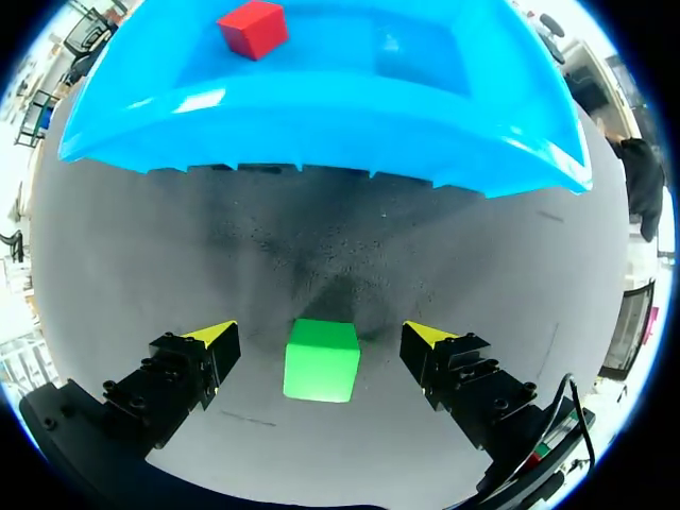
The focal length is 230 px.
Q1. Depth reading at the point at (308, 334) (millimetres)? Tell me briefly.
A1. Roughly 91 millimeters from the viewpoint.

Q2. I'd like the distance from the camera to the point at (505, 219). I need it in millimetres. Tell me briefly.
A2. The camera is 104 millimeters from the point at (505, 219).

Q3. Give me the depth of the point at (503, 215). I need it in millimetres. Tell me briefly.
A3. Roughly 104 millimeters from the viewpoint.

Q4. Is the camera more than 50 millimeters away from the point at (179, 230)? Reply YES or NO.
A4. YES

Q5. What is the Euclidean distance between the point at (503, 215) and the point at (308, 334) (millimetres)? Tell me briefly.
A5. Roughly 128 millimeters.

Q6. What distance separates the point at (464, 321) from the camera (millimetres)? Tell me briefly.
A6. Roughly 108 millimeters from the viewpoint.

Q7. Estimate depth: the point at (306, 293). I need it in millimetres. Tell me briefly.
A7. The depth is 109 millimeters.

